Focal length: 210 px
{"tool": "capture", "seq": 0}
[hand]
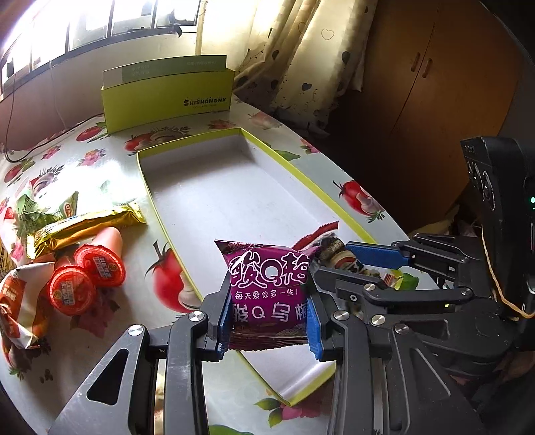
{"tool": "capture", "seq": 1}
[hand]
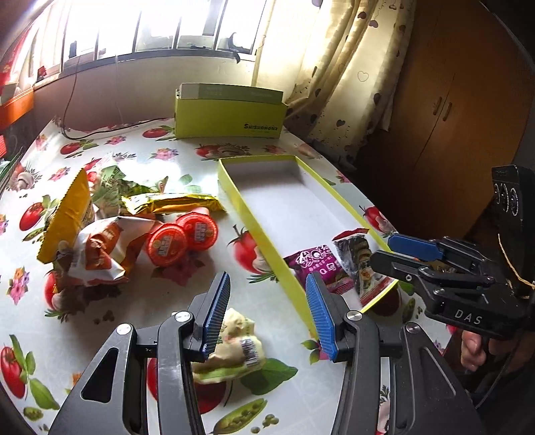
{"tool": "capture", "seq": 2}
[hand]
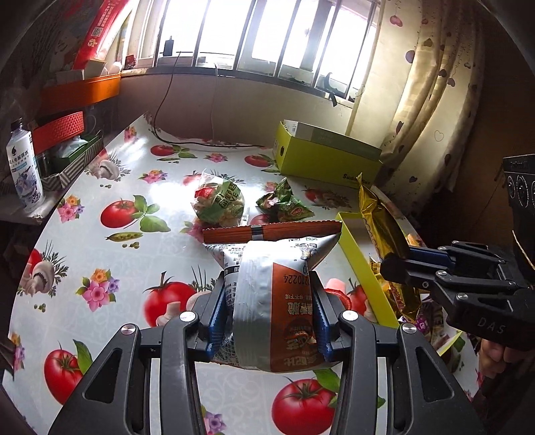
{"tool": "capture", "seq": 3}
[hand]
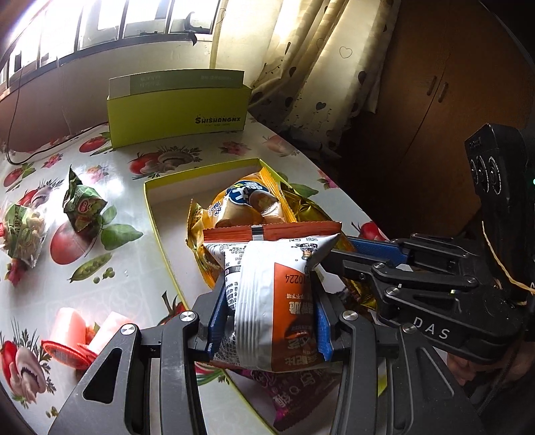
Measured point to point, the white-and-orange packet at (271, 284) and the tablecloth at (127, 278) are 14.7cm apart.
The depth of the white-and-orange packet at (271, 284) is 8.5cm.
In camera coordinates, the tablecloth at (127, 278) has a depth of 15.3cm.
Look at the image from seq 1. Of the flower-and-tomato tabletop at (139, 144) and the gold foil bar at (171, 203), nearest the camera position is the gold foil bar.
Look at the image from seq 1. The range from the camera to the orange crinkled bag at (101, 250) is 12.8cm.
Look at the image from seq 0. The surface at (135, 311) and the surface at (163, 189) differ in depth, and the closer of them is the surface at (135, 311).
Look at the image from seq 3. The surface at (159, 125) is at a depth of 30.2cm.
